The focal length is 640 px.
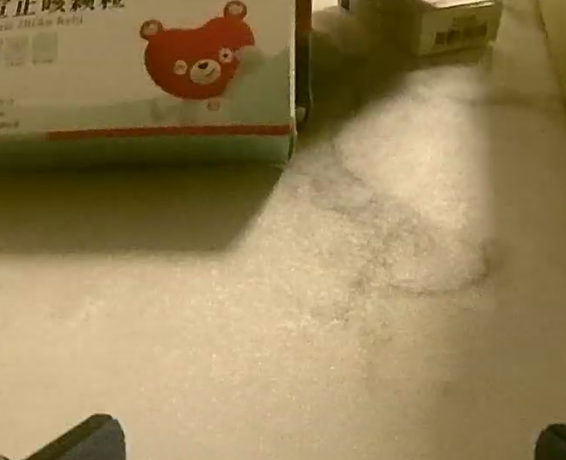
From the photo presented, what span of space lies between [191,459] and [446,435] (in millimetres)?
68

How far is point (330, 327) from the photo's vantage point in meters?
0.190

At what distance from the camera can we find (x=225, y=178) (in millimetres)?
244

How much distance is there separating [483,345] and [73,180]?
0.164 metres

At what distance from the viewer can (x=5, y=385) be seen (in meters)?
0.171

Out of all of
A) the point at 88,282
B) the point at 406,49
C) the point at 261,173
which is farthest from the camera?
the point at 406,49

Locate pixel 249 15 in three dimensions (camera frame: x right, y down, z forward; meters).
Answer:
(-0.012, -0.075, 0.216)

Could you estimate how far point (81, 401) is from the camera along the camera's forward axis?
0.168m

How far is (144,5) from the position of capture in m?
0.216

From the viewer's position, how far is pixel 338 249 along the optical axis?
21.6cm

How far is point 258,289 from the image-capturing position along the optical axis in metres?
0.201

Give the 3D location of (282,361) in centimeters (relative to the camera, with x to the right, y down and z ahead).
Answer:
(0.0, 3.7, 18.0)

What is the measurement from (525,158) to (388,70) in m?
0.089

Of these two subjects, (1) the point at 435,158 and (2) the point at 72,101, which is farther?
(1) the point at 435,158

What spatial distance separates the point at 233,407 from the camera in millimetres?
168

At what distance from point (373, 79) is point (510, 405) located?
18.6 cm

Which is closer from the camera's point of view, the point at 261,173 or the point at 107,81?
the point at 107,81

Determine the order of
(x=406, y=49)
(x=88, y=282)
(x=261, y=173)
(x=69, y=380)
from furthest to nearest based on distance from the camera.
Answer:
1. (x=406, y=49)
2. (x=261, y=173)
3. (x=88, y=282)
4. (x=69, y=380)

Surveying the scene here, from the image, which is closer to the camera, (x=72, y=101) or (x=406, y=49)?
(x=72, y=101)

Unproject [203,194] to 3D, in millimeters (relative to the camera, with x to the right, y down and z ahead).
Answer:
(-29, -13, 237)

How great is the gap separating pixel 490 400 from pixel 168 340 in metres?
0.095

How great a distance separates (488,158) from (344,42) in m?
0.119

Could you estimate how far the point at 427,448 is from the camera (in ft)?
0.520
